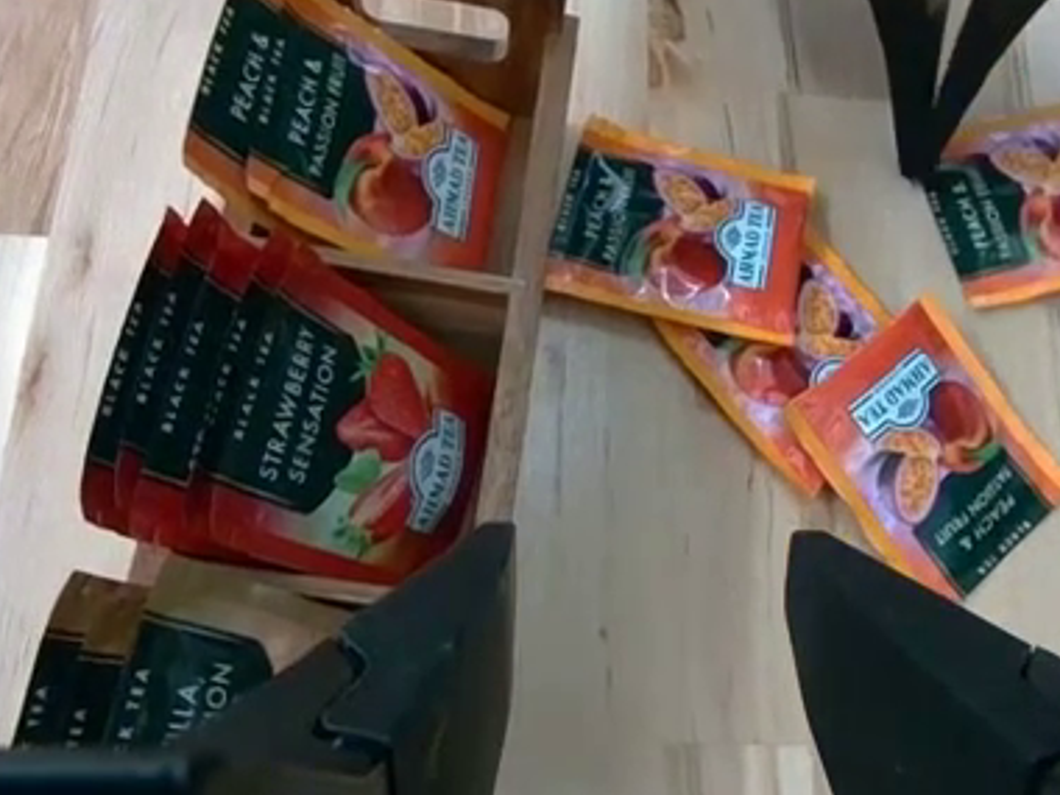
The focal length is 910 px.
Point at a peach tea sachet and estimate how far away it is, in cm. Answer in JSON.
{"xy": [933, 461], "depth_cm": 26.6}
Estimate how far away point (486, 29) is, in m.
0.30
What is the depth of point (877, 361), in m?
0.27
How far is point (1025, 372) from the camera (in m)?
0.29
